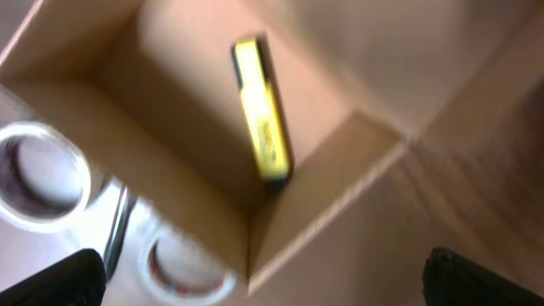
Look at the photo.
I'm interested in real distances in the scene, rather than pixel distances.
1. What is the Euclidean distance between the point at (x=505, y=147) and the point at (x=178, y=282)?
12.8 inches
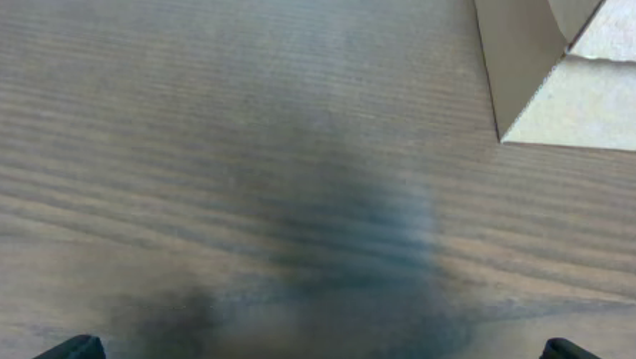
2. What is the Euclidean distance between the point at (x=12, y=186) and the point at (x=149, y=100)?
2.7 inches
